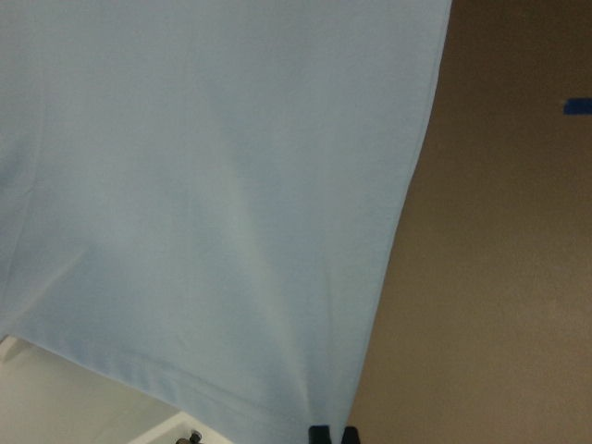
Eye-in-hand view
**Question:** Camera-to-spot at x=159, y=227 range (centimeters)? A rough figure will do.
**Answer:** It's about 28 cm away.

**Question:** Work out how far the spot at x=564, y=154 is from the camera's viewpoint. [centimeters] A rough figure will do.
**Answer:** The spot at x=564, y=154 sits about 27 cm away.

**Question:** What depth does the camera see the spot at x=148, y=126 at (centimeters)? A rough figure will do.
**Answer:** Its depth is about 28 cm.

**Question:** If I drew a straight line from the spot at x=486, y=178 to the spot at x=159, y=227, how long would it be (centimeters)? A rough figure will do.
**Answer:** ~22 cm

